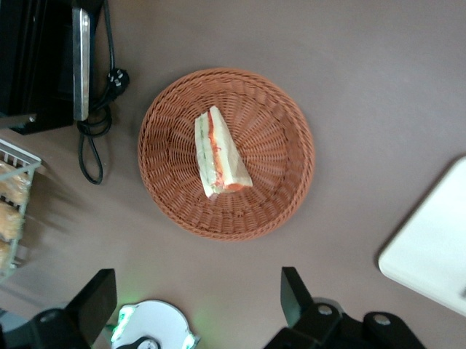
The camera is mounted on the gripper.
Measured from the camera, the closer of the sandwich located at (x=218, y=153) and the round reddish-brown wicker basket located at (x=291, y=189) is the sandwich.
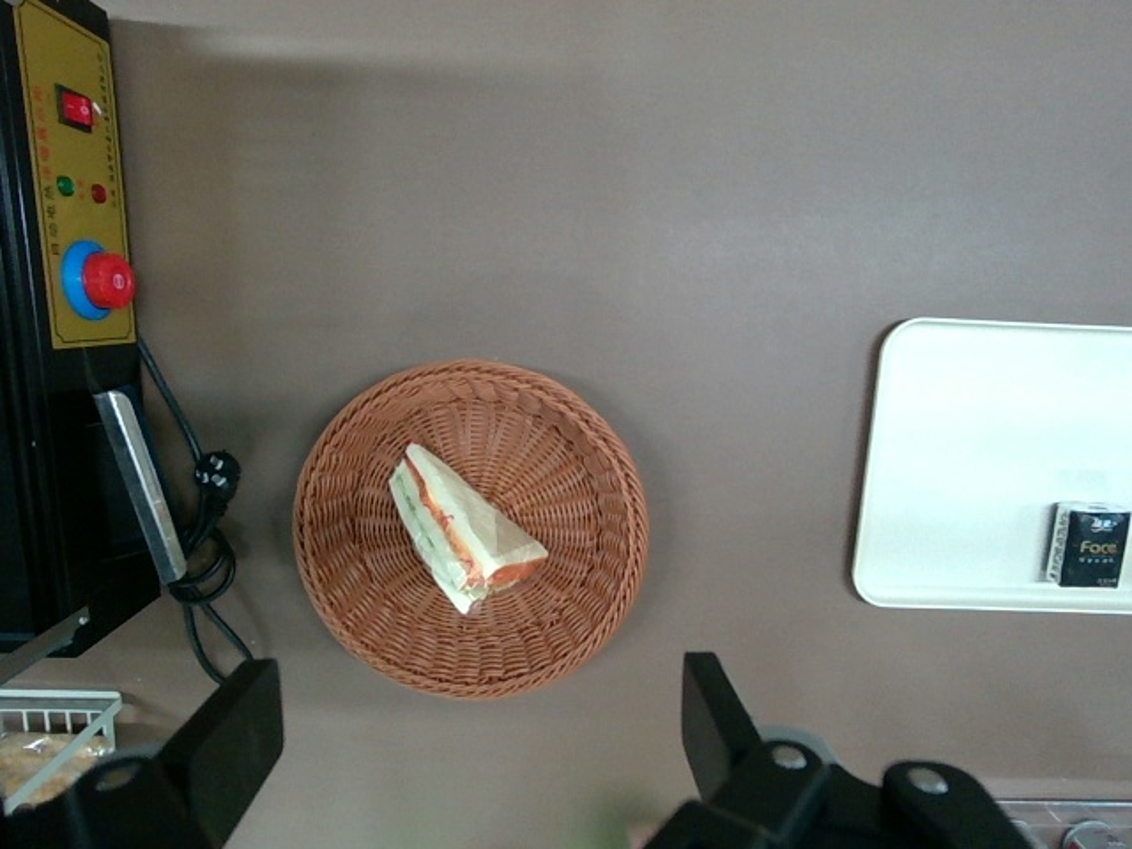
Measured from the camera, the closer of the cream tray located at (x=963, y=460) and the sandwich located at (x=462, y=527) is the sandwich.
